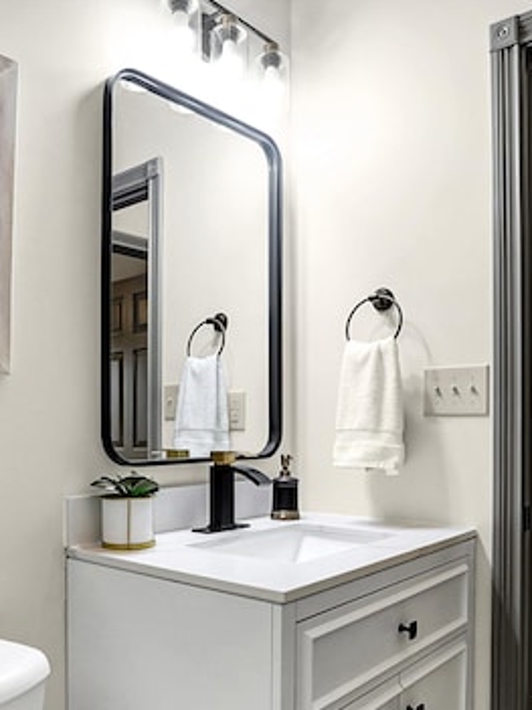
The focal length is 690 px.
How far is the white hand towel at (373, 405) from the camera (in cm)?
174.4
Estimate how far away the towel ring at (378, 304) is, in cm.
182.4
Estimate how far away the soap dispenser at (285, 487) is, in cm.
184.5
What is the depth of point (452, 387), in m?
1.715
